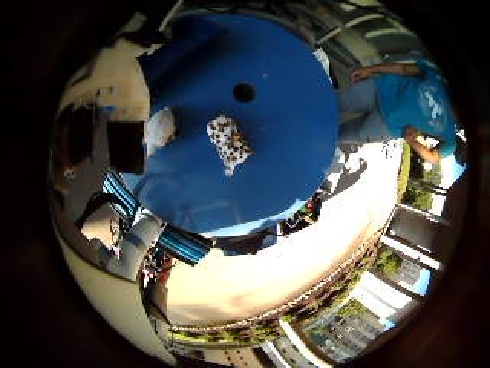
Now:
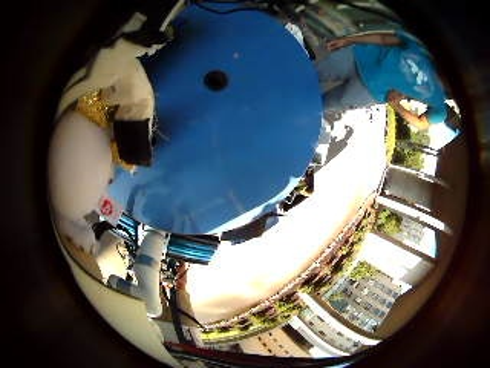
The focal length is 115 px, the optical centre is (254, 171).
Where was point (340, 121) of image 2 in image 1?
[355, 154]
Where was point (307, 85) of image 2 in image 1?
[326, 112]
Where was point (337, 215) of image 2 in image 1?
[338, 248]
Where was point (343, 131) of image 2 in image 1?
[357, 164]
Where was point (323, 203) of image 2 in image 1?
[326, 232]
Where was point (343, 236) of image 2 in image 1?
[340, 272]
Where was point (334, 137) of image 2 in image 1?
[347, 168]
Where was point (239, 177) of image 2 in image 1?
[246, 187]
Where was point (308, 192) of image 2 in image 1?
[312, 220]
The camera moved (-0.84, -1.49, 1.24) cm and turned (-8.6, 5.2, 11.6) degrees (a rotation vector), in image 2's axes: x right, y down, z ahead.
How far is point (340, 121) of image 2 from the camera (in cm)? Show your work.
In image 1: (355, 154)
Lens distortion: too large to triangulate
Depth: about 185.7 cm
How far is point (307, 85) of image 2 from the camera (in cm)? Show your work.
In image 1: (326, 112)
Lens distortion: too large to triangulate
Depth: about 43.3 cm
